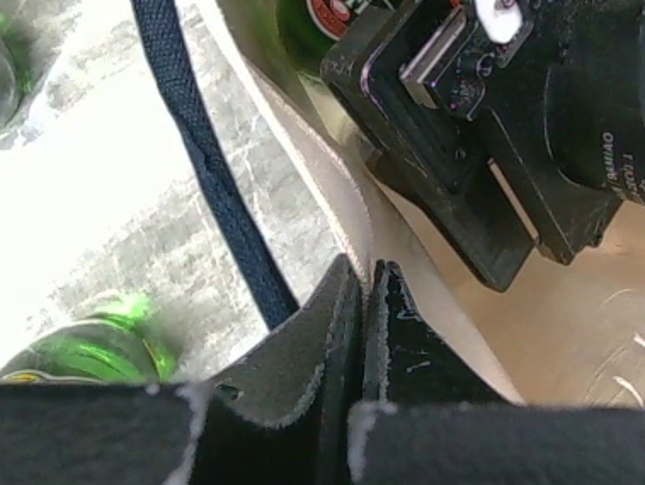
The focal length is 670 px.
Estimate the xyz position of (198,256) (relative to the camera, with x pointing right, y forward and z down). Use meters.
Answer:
(-0.066, 0.369, 0.007)

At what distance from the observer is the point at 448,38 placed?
0.139m

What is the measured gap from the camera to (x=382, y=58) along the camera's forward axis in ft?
0.457

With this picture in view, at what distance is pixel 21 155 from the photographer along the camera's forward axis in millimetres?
353

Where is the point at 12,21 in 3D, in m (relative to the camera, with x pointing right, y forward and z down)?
(-0.156, 0.348, -0.113)

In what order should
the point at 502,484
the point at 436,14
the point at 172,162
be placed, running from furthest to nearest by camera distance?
the point at 172,162, the point at 436,14, the point at 502,484

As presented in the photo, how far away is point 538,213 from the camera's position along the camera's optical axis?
6.74 inches

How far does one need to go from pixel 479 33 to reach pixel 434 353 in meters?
0.078

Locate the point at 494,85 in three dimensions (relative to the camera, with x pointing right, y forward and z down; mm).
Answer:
(37, 138, -34)

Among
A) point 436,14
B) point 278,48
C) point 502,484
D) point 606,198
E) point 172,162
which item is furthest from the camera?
point 172,162

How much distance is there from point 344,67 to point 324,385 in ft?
0.273

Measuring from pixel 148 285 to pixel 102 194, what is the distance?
0.053 m

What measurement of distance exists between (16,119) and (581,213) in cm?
29.1

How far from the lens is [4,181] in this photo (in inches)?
13.90

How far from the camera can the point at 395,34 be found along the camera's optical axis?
0.457 feet

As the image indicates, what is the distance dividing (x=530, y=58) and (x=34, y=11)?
293 millimetres

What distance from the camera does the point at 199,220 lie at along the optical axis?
367mm

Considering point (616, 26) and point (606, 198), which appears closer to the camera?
point (616, 26)

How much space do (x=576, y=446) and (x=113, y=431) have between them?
2.3 centimetres

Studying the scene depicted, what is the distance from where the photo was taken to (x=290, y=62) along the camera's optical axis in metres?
0.327

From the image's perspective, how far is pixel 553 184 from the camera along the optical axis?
163mm

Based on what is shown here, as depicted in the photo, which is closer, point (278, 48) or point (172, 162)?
point (278, 48)

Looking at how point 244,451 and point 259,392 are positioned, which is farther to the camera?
point 259,392
